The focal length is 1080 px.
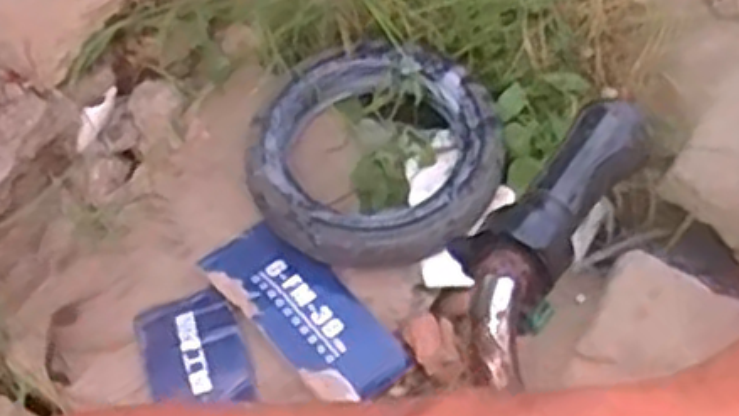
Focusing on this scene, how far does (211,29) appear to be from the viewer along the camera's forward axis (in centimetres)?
176.2

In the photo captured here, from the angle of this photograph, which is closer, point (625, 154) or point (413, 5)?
point (625, 154)

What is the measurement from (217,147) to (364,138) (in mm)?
227

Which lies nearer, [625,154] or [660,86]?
[625,154]

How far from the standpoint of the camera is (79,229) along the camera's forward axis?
1606mm

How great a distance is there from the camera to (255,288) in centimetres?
154.3

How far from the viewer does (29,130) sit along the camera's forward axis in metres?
1.626

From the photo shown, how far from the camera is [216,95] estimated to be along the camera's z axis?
164.9cm

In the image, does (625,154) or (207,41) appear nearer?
(625,154)

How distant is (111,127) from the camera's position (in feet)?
5.535

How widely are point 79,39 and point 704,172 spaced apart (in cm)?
95.5

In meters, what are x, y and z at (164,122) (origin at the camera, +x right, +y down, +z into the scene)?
(-0.323, -0.135, 1.695)

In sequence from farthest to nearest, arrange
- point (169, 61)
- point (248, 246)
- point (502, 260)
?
point (169, 61)
point (248, 246)
point (502, 260)

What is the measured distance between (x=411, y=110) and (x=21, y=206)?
2.025 ft

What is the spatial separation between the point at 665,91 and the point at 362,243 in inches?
21.79

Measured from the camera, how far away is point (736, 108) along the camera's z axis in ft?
5.438

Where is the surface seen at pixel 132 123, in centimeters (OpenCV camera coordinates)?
(-37.3, -13.2, 169.4)

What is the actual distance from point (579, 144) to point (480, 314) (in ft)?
0.391

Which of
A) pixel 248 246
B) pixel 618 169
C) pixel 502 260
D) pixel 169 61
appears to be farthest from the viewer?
pixel 169 61

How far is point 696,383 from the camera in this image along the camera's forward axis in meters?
0.335

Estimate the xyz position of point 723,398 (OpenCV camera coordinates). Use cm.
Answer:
(10.6, 5.7, 32.2)

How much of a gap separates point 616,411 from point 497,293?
6.83 inches

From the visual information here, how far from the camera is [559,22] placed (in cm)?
169.1
